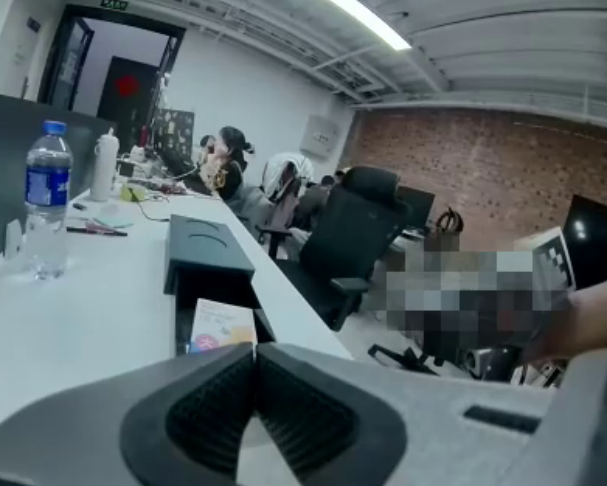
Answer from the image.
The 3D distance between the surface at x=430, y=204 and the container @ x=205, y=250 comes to 2.7 m.
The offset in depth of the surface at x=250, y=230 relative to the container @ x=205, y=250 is 1.3 m.
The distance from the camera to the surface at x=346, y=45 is 2.6 m.
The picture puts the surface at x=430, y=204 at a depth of 2.5 m.
